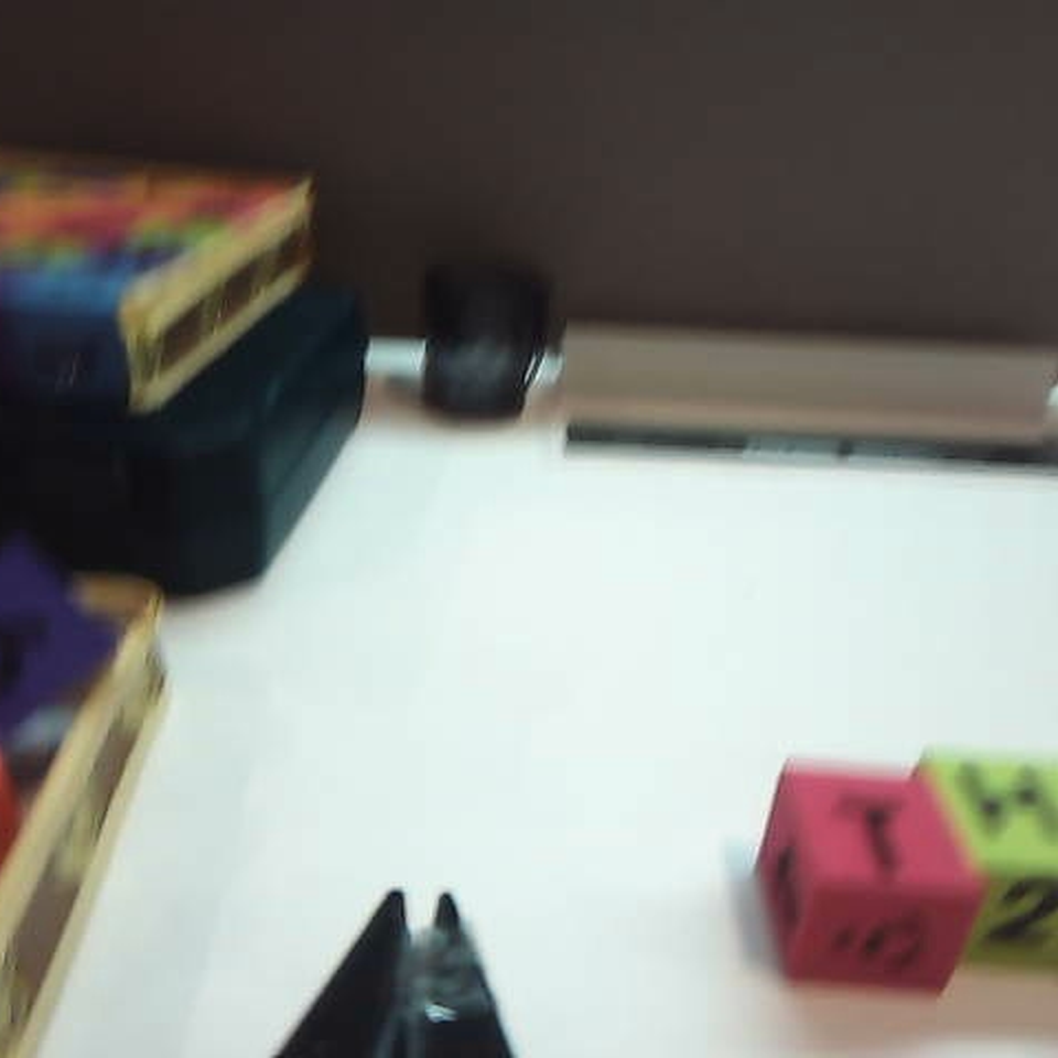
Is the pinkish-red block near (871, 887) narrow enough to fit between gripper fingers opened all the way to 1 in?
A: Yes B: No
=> B
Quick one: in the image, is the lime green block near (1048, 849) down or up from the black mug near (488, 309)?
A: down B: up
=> A
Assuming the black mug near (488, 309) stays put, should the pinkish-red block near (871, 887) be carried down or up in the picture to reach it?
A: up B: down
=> A
